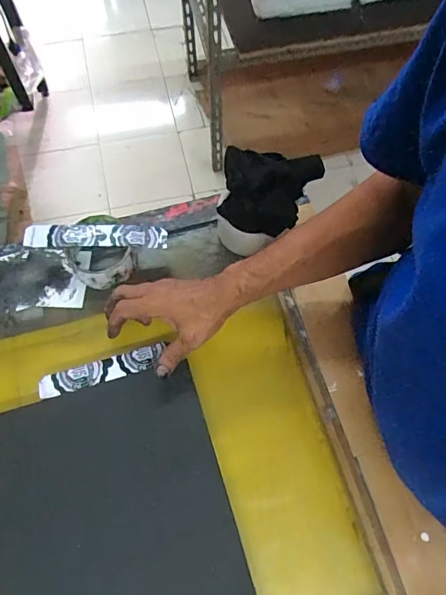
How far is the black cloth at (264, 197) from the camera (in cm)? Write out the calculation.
Edges: (224, 173), (324, 173)
True size ~ 12.3 cm
Size in pixels = 324 - 224 = 100 px
Focal length ~ 450 px
Depth = focal length * true size / size in pixels = 450 * 12.3 / 100 = 55.4 cm
